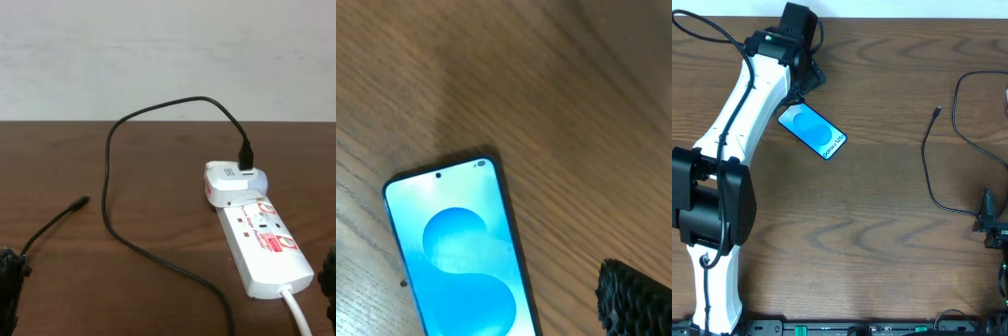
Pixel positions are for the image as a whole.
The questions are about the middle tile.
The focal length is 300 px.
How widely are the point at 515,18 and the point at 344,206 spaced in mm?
165

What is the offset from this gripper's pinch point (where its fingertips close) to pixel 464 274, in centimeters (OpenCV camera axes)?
(-1.1, 3.8, 10.7)

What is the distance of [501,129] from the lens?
20.5 cm

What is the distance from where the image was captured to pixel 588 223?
0.745ft

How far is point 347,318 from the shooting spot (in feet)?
0.633

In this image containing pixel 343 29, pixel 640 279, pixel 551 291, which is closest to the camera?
pixel 640 279

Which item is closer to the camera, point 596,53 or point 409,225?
point 409,225

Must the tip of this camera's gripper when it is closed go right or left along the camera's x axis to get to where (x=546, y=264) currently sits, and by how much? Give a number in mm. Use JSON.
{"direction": "right", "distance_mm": 45}

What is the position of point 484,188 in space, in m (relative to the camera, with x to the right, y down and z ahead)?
(-0.013, 0.014, 0.199)

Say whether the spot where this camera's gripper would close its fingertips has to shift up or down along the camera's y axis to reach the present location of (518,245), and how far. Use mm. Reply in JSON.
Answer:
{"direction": "down", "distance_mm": 21}

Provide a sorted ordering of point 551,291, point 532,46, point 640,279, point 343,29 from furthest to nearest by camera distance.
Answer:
point 551,291
point 532,46
point 343,29
point 640,279

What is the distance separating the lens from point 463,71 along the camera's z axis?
195 millimetres

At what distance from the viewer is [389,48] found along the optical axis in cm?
18.2

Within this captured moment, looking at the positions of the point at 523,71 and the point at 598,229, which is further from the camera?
the point at 598,229

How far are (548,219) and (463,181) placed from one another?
67mm

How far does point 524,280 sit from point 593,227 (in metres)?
0.061

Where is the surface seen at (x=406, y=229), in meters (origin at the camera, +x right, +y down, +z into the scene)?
(-0.063, 0.039, 0.188)

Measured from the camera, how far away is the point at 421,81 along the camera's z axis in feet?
0.619

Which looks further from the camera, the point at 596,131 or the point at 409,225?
the point at 596,131

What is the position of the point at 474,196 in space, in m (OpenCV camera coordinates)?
(-0.020, 0.019, 0.198)

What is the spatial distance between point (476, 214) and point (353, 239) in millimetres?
84

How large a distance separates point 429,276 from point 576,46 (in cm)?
18.1

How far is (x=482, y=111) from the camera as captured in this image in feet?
0.658

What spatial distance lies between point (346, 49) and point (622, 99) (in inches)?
7.29

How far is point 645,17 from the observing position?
0.219 meters

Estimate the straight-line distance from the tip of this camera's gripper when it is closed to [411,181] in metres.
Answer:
0.105

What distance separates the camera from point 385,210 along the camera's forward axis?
19.2 centimetres
